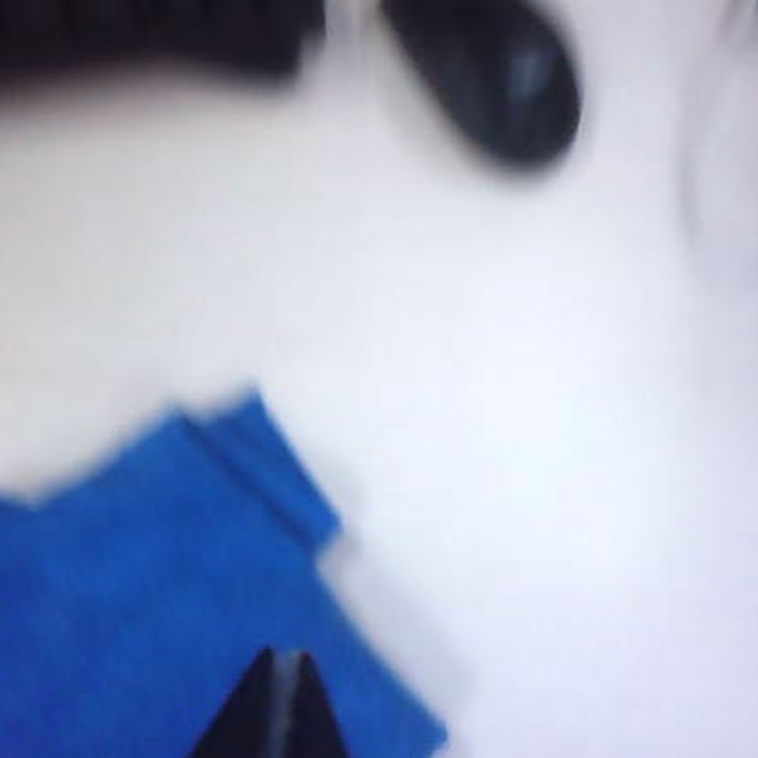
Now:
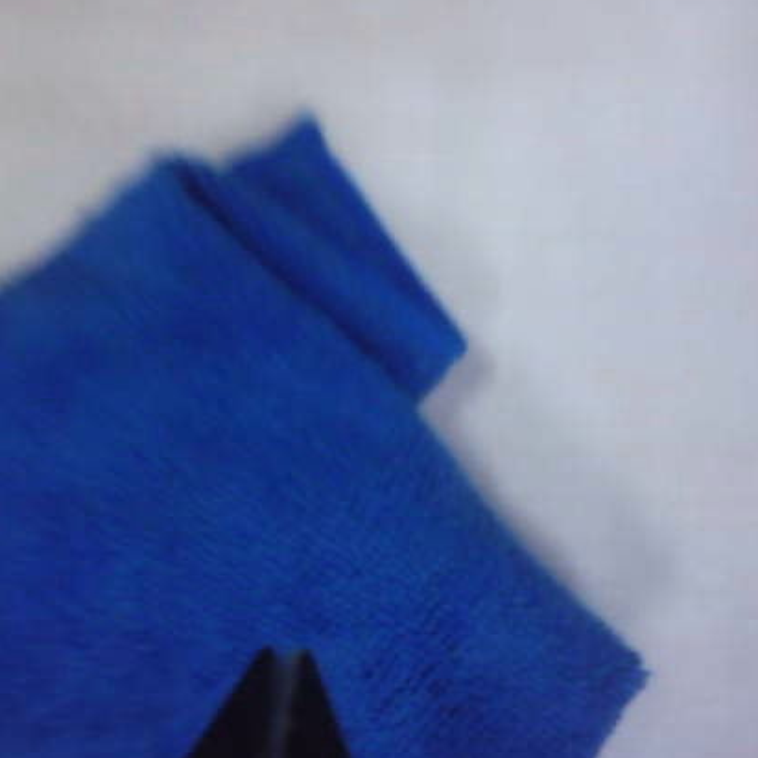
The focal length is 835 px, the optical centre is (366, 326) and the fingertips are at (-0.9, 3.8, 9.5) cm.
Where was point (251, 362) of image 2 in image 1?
[215, 524]
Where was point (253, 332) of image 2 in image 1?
[217, 506]
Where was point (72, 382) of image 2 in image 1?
[106, 534]
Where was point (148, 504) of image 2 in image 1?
[149, 611]
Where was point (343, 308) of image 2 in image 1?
[270, 497]
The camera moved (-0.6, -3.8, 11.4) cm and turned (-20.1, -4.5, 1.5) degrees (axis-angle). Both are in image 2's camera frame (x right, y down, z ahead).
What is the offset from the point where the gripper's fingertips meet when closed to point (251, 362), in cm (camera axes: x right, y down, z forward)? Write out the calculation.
In image 1: (215, 524)
Lens distortion: small
Corrected for the turn = (215, 524) rotated by (20.1, 4.5, -1.5) degrees = (286, 229)
Disparity in y = 229 - 362 = -133 px
Pixels from centre = 229 - 326 = -97 px
Depth = (focal length * move down - pixels from centre * move ahead) / disparity = (835 * (-3.8) - (-97) * 11.4) / (-133) = (-3173 - (-1105.8)) / (-133) = -2067.2 / (-133) = 15.5 cm
Right of the camera = (x - centre x) * depth / focal length = (251 - 366) * 15.5 / 835 = -2.1 cm
Down from the camera = (y - centre y) * depth / focal length = (362 - 326) * 15.5 / 835 = 0.7 cm
From the fingertips = (right, down, depth) - fingertips = (-2.1, 0.7, 15.5) - (-0.9, 3.8, 9.5) = (-1.2, -3.1, 6.0) cm
Would closing now pinch that exact spot? no
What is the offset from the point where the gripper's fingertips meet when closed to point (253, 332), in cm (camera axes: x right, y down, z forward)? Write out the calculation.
In image 1: (217, 506)
Lens distortion: small
Corrected for the turn = (217, 506) rotated by (20.1, 4.5, -1.5) degrees = (287, 212)
Disparity in y = 212 - 332 = -120 px
Pixels from centre = 212 - 326 = -114 px
Depth = (focal length * move down - pixels from centre * move ahead) / disparity = (835 * (-3.8) - (-114) * 11.4) / (-120) = (-3173 - (-1299.6)) / (-120) = -1873.4 / (-120) = 15.6 cm
Right of the camera = (x - centre x) * depth / focal length = (253 - 366) * 15.6 / 835 = -2.1 cm
Down from the camera = (y - centre y) * depth / focal length = (332 - 326) * 15.6 / 835 = 0.1 cm
From the fingertips = (right, down, depth) - fingertips = (-2.1, 0.1, 15.6) - (-0.9, 3.8, 9.5) = (-1.2, -3.7, 6.1) cm
Would closing now pinch that exact spot? no
